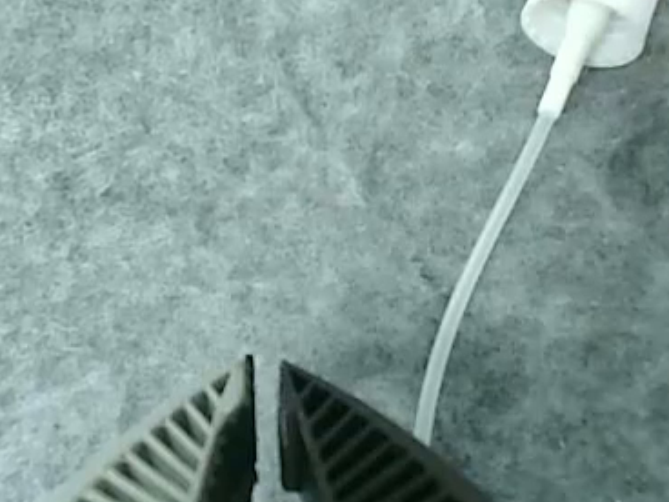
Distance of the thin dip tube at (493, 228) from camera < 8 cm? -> No.
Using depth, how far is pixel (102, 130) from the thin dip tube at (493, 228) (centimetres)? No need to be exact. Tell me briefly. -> About 8 cm.
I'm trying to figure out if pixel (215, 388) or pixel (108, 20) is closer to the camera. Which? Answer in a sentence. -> Pixel (215, 388) is closer.
